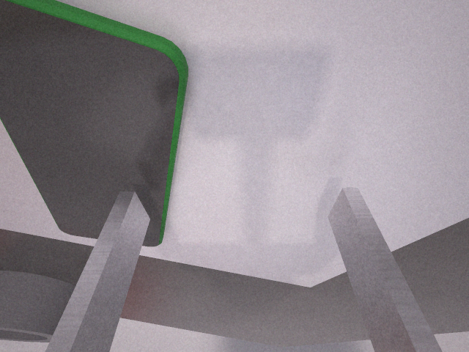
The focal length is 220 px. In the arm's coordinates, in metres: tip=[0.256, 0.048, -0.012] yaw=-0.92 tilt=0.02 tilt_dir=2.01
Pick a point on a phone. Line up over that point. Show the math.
Phone: pixel (91, 111)
Going straight down, the gripper lands at: (238, 178)
Offset right in the picture ≈ -0.055 m
Offset up in the picture ≈ 0.047 m
Picture right, in the arm's axes = (cos(yaw), sin(yaw)) = (cos(-0.92), sin(-0.92)) = (0.606, -0.796)
Picture up, in the arm's axes = (-sin(yaw), cos(yaw)) = (0.796, 0.606)
Move = offset right × picture right + offset up × picture up = -0.055 × (0.606, -0.796) + 0.047 × (0.796, 0.606) = (0.004, 0.072) m
Goal = tip + move = (0.256, 0.048) + (0.004, 0.072) = (0.260, 0.120) m
Distance to move = √(0.004² + 0.072²) = 0.072 m
Lined up before the move (within 0.02 m)? 0.072 ≥ 0.02, so no
